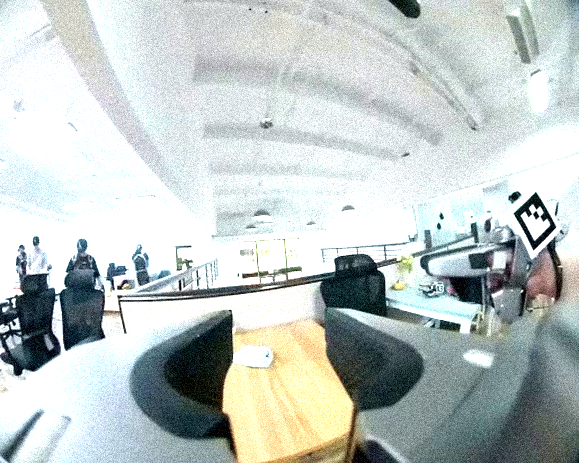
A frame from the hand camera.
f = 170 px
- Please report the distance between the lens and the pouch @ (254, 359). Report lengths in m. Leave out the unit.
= 0.63
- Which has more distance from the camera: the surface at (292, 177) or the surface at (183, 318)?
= surface at (292, 177)
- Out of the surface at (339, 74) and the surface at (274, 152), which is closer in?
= surface at (339, 74)
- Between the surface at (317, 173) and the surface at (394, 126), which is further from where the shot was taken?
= surface at (317, 173)
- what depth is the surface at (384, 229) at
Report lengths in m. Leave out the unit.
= 6.09
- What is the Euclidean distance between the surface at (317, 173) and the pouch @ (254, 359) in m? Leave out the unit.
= 5.48
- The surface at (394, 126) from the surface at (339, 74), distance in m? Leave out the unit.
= 2.02
